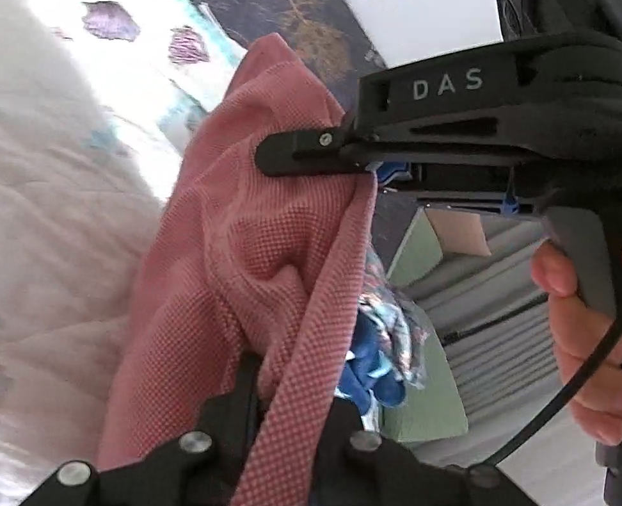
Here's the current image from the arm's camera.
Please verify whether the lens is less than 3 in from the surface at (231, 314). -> No
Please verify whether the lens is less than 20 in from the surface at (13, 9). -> Yes
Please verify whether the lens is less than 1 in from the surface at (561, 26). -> No
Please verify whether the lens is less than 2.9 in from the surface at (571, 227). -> No
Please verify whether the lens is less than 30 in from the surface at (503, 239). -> No
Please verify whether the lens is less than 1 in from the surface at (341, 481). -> No
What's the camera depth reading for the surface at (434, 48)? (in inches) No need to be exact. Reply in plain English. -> The surface at (434, 48) lies at roughly 47 in from the camera.
